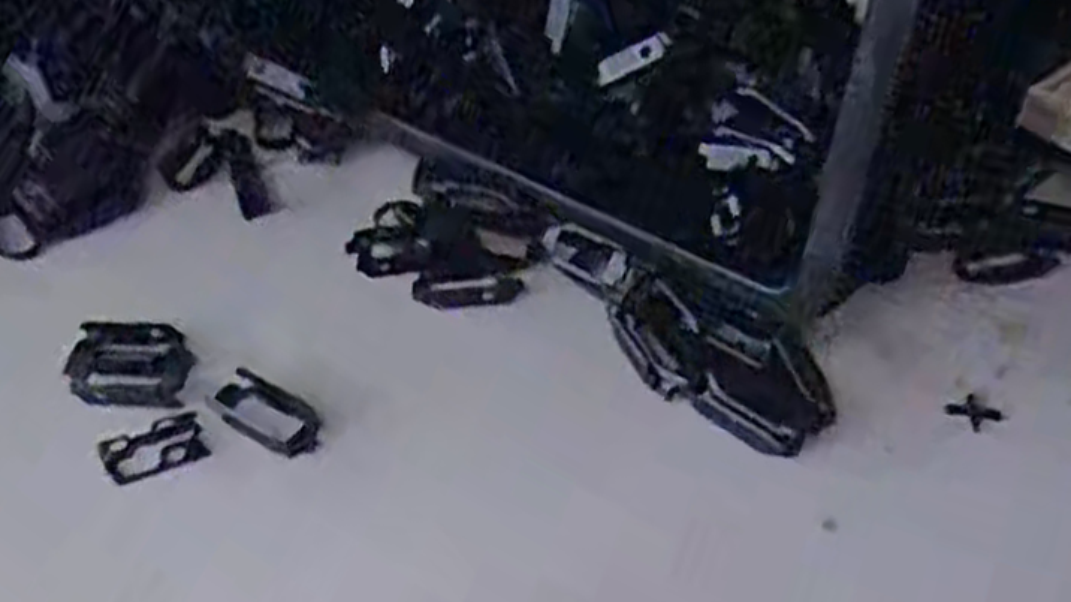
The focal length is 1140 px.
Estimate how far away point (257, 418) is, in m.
0.468
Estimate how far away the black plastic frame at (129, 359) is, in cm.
49.1
